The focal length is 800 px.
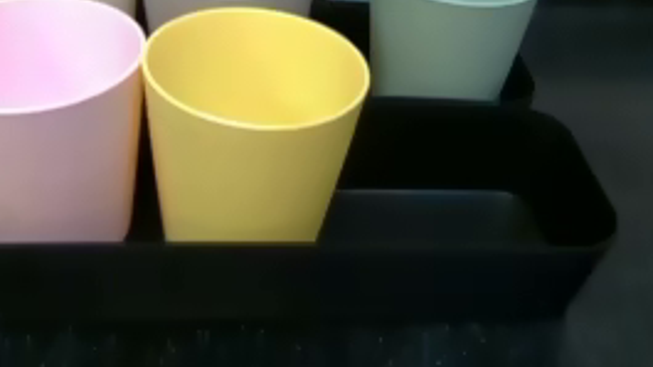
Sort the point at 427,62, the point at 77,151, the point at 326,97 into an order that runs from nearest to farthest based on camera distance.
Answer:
the point at 77,151, the point at 326,97, the point at 427,62

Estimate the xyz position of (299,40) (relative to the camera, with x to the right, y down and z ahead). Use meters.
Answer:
(-0.010, -0.055, 0.302)

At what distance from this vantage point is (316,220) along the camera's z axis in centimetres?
28.8

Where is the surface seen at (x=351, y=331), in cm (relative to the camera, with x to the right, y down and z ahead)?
(0.9, 5.3, 29.9)

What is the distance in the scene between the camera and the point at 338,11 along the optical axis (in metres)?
0.413

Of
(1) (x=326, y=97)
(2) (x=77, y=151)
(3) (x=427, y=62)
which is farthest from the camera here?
(3) (x=427, y=62)

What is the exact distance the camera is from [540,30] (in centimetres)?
50.5

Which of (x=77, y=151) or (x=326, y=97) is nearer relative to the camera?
(x=77, y=151)

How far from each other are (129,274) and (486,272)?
0.406ft

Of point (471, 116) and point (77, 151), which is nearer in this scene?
point (77, 151)

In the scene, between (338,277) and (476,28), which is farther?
(476,28)

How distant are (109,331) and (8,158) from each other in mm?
77

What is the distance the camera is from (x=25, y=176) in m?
0.253

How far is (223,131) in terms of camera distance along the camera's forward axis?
243 millimetres

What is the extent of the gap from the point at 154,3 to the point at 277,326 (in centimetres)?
14.4

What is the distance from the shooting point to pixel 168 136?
25.7cm

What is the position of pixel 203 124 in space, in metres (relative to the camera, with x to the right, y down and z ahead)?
(-0.037, -0.018, 0.243)

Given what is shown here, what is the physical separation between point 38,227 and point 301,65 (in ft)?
0.366

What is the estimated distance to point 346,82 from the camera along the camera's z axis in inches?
11.31

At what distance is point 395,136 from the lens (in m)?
0.346

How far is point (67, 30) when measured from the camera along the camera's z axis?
289mm

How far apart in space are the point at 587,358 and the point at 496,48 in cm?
13.3

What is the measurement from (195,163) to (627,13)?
0.392 m
